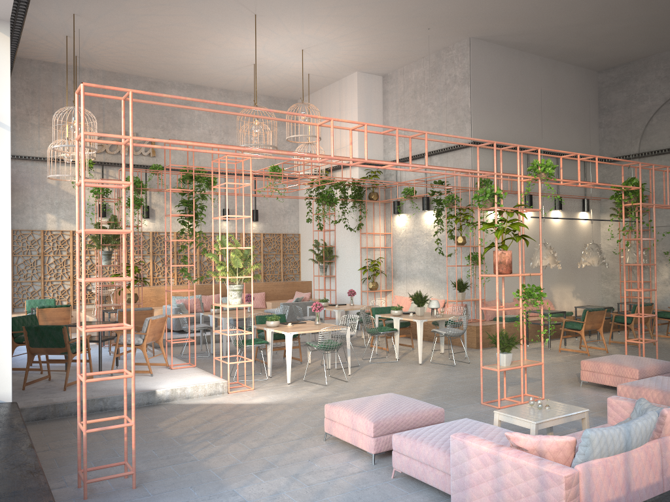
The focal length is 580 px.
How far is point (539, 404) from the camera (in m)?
5.89
